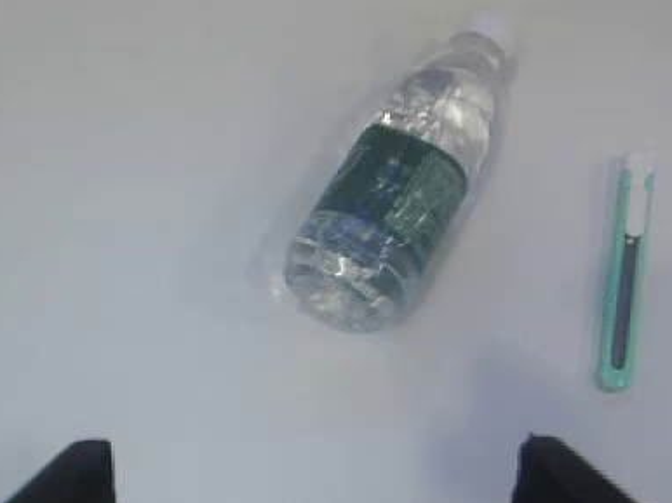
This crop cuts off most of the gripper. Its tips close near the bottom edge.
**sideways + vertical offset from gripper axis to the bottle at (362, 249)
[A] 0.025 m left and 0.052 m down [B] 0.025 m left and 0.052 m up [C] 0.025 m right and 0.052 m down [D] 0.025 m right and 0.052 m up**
C

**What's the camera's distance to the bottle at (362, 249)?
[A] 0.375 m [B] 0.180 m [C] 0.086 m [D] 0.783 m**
A

